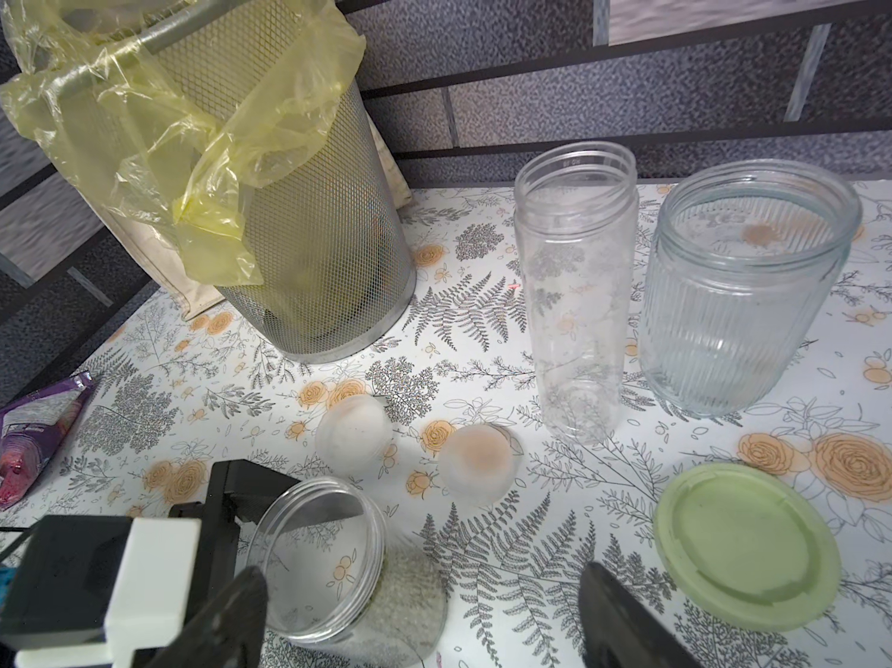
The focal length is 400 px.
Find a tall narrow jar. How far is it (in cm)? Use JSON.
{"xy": [575, 189], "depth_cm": 18.8}
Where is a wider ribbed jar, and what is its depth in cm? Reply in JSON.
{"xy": [757, 224], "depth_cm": 20.7}
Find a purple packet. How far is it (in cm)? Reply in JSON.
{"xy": [28, 426], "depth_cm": 45.9}
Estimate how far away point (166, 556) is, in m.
0.125
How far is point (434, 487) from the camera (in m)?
0.306
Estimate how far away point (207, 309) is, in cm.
57.0
